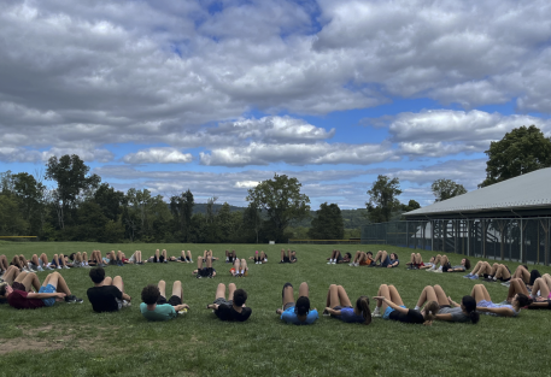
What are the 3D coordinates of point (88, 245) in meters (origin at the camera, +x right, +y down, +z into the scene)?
(-19.96, 6.08, 48.64)

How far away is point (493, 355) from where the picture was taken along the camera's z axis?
274 inches

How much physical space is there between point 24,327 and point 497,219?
2874cm

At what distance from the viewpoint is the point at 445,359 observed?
6.74 m

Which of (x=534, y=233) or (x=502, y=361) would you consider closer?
(x=502, y=361)

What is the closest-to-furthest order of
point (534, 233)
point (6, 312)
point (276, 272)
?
point (6, 312), point (276, 272), point (534, 233)

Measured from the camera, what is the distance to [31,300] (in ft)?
34.0

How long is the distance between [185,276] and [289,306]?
31.7 ft

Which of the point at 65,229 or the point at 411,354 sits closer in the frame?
the point at 411,354

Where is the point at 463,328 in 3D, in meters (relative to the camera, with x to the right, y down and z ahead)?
(3.69, 2.75, 8.88)

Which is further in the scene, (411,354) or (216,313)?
(216,313)

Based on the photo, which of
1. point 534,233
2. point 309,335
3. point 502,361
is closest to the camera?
point 502,361

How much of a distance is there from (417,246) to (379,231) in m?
12.3

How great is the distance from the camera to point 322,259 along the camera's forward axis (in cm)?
2918

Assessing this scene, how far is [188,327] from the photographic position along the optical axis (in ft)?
28.8

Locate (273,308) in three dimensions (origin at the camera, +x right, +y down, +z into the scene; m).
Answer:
(-0.06, 2.96, 11.12)

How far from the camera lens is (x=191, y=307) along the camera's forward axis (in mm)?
10945

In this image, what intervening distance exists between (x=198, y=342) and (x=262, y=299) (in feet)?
16.9

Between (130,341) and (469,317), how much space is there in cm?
663

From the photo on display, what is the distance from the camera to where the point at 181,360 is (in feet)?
21.3

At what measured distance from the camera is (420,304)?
10027 millimetres

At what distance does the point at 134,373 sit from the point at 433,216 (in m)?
40.8

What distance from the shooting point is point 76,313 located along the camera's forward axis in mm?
9846
